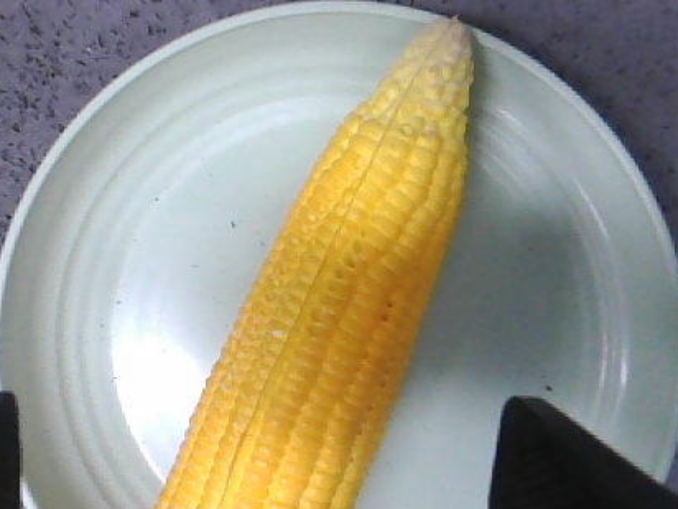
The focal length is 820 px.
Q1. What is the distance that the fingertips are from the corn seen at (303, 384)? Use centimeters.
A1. 9 cm

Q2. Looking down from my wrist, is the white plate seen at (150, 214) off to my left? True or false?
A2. True

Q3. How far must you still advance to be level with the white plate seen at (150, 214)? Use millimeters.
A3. 139 mm

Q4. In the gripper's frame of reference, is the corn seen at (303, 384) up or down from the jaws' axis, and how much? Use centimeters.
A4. Down by 4 cm

